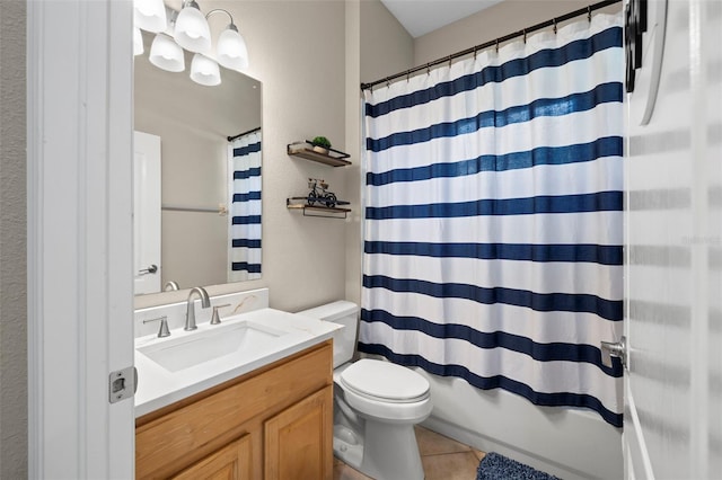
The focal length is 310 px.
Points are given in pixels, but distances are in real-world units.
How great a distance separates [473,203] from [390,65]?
1440 millimetres

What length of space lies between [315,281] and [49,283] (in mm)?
1529

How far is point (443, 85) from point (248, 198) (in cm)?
127

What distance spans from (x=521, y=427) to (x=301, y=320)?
124cm

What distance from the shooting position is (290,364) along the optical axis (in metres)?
1.13

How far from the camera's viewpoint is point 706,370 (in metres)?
0.26

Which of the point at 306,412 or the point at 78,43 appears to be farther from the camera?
the point at 306,412

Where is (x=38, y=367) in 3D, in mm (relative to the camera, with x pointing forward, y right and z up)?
(455, -468, -186)

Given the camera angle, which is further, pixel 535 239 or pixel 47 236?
pixel 535 239

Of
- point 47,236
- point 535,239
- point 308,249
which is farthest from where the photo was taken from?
point 308,249

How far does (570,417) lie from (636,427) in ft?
3.58

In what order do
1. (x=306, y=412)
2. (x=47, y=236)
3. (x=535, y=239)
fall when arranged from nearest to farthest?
(x=47, y=236), (x=306, y=412), (x=535, y=239)

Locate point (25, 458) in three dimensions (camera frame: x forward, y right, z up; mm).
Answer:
(503, -538, -350)

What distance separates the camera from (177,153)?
4.33 ft

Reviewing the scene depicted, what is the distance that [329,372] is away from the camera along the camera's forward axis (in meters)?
1.31

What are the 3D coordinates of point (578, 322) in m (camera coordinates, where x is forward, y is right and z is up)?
(1.42, 0.99, -0.38)

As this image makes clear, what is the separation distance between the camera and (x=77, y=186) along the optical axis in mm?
475

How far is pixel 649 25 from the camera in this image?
1.42ft

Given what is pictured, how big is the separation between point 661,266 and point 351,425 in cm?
169

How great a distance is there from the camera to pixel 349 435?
5.57 ft

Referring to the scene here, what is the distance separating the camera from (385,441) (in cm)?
151

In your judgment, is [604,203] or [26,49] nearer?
[26,49]

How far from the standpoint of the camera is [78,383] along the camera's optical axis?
477mm
